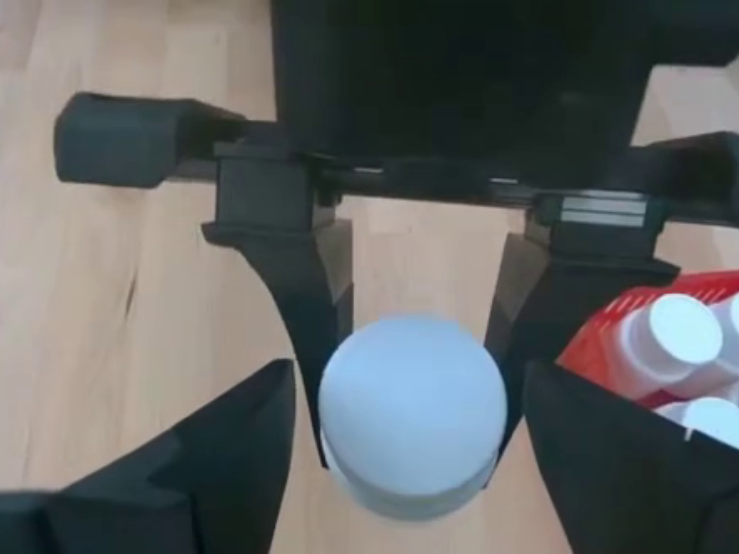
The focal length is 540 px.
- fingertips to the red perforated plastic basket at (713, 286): 9.8in
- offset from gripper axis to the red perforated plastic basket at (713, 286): right by 7.0in, down by 1.4in
